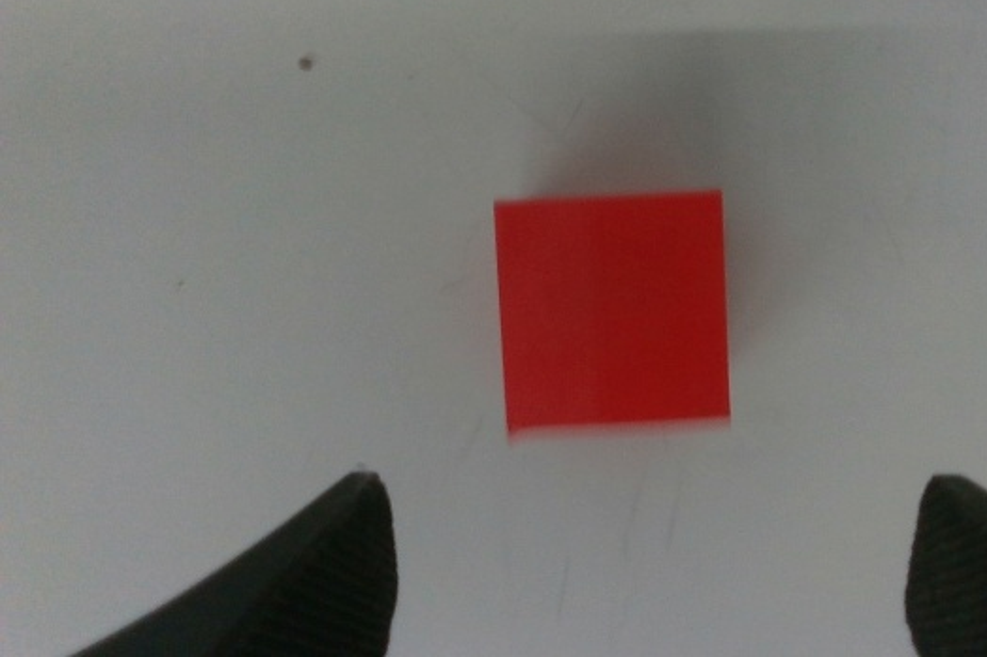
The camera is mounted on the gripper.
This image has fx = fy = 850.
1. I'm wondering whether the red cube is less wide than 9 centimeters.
yes
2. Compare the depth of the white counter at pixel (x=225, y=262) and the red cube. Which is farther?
white counter
